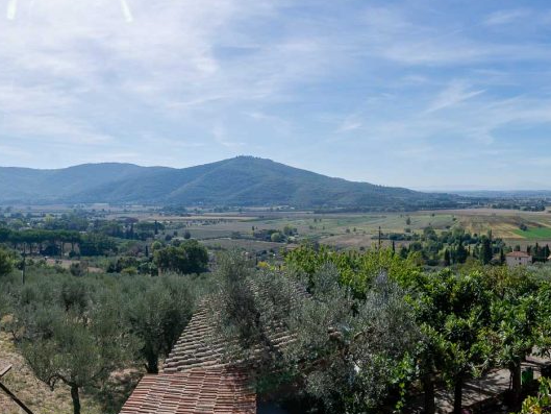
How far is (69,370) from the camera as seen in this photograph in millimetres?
12847

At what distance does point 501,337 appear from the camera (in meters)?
9.63

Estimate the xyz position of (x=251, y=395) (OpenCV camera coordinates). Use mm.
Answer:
(-461, 3537, 8782)

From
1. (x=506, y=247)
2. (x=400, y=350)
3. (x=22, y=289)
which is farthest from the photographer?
(x=506, y=247)

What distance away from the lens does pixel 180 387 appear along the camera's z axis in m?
9.21

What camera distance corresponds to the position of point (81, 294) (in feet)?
78.4

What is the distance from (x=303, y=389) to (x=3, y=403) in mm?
10369

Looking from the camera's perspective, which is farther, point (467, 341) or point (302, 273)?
point (302, 273)

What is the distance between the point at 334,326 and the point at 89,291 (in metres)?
17.5

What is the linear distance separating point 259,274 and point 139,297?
332 inches

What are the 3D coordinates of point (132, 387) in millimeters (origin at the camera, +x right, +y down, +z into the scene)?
(-4949, 6258, 16124)

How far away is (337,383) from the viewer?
8.91m

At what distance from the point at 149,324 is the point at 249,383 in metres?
8.96

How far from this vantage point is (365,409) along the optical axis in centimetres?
865

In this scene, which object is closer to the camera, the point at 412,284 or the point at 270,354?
the point at 270,354

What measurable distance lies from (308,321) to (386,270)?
23.8 ft

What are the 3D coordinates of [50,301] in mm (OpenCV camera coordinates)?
(-10383, 4414, 21376)

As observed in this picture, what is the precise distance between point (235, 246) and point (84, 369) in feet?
17.8

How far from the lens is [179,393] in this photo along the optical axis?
29.3ft

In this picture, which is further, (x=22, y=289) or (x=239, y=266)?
(x=22, y=289)

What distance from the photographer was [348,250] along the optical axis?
24774mm

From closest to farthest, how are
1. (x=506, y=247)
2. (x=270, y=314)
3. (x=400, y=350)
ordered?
(x=400, y=350)
(x=270, y=314)
(x=506, y=247)

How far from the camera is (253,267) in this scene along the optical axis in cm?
1242
